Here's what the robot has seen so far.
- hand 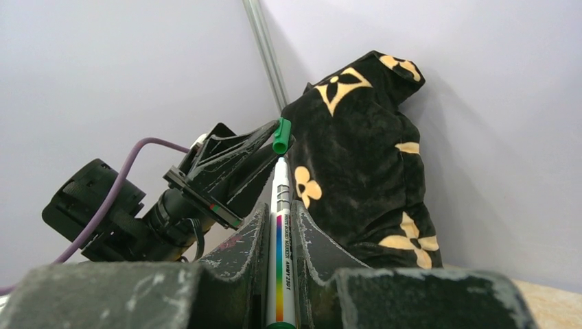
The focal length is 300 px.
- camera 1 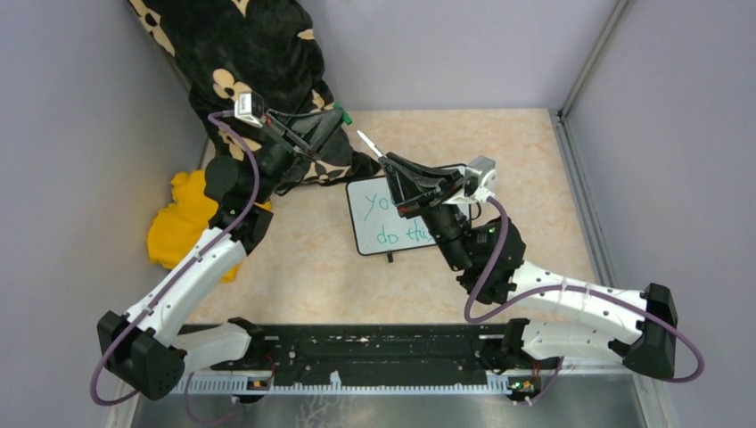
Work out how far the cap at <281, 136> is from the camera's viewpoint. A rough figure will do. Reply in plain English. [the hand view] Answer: The camera sees the cap at <281, 136> at a depth of 9 inches.
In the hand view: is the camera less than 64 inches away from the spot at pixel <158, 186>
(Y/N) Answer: Y
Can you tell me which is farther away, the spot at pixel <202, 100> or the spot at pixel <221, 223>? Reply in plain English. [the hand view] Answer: Of the spot at pixel <202, 100> and the spot at pixel <221, 223>, the camera is farther from the spot at pixel <202, 100>.
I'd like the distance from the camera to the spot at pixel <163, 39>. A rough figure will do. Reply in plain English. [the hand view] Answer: The z-distance from the camera to the spot at pixel <163, 39> is 27 inches.
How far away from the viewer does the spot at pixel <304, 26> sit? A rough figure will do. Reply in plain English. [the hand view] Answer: The range from the camera to the spot at pixel <304, 26> is 32 inches.
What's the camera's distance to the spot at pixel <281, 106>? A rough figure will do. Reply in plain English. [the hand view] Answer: The distance from the camera to the spot at pixel <281, 106> is 37 inches.
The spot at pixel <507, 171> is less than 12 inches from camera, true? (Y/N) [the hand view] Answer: N
